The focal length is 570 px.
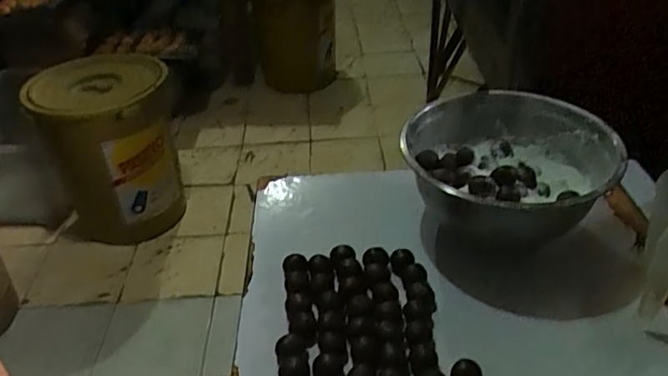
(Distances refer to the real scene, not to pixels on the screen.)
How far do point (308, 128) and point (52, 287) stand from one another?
1.239m

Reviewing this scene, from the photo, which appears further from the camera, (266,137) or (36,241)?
(266,137)

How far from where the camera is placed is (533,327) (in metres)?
0.741

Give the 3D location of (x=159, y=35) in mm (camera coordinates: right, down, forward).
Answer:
(-813, -712, 2659)

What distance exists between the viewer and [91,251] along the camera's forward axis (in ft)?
6.329

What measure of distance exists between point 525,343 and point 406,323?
15.6cm

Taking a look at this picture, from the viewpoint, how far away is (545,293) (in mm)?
869

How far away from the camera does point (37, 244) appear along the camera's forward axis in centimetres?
191.5

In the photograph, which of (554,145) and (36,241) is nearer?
(554,145)

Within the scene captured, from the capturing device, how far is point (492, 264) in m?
0.844

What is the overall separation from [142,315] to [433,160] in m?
1.088

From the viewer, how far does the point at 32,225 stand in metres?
1.936

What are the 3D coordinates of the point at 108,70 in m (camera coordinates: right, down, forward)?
(-0.688, -0.359, 1.740)

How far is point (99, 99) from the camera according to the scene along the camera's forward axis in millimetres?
1744

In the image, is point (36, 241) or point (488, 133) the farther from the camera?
point (36, 241)

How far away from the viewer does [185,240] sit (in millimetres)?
1974

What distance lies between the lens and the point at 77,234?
1966mm

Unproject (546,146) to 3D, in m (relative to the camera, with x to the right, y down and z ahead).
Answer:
(0.357, -0.069, 0.956)

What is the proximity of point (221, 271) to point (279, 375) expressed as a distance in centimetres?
122.5

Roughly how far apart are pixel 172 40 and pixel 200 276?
129.5cm

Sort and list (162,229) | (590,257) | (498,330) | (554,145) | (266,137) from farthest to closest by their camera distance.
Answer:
(266,137) → (162,229) → (554,145) → (590,257) → (498,330)

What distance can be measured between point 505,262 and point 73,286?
4.770 feet

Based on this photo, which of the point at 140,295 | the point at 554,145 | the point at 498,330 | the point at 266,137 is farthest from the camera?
the point at 266,137
